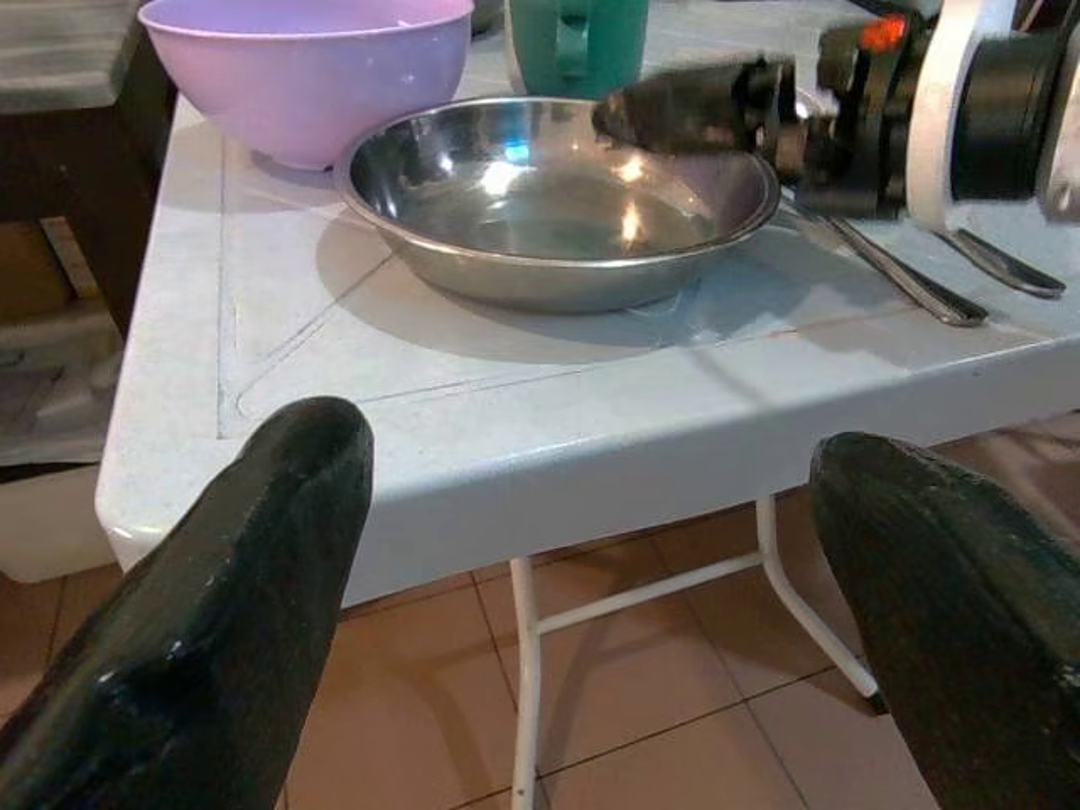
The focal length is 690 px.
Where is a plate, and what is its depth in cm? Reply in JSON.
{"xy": [540, 201], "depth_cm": 29.2}
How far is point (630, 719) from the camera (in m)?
0.840
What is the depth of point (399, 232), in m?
0.217
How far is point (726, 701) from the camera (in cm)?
85.9
